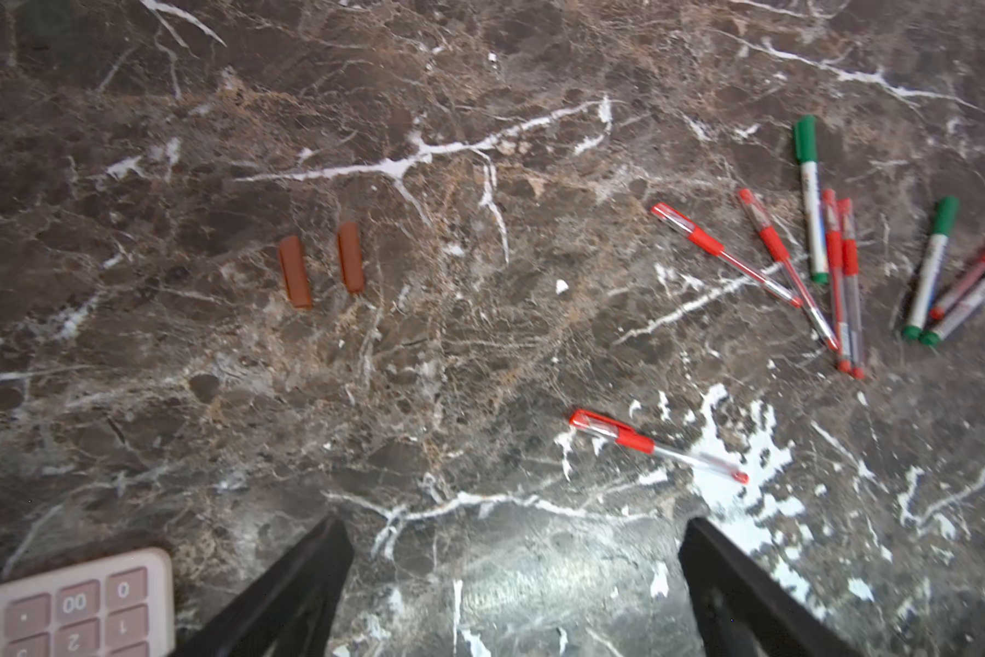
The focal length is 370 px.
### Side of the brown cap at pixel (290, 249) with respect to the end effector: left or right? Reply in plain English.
The brown cap at pixel (290, 249) is positioned to the gripper's left.

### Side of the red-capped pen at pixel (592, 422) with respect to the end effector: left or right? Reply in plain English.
The red-capped pen at pixel (592, 422) is positioned to the gripper's right.

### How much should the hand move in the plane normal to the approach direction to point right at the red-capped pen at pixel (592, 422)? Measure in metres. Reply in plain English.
To center the red-capped pen at pixel (592, 422) on the tool axis, the gripper moves 0.061 metres right and 0.088 metres down.

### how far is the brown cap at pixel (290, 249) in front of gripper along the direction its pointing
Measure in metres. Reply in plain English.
In the gripper's forward direction, the gap from the tips to the brown cap at pixel (290, 249) measures 0.169 metres.

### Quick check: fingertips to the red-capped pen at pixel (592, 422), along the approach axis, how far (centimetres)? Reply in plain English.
The forward distance from the fingertips along the tool axis to the red-capped pen at pixel (592, 422) is 14.6 centimetres.

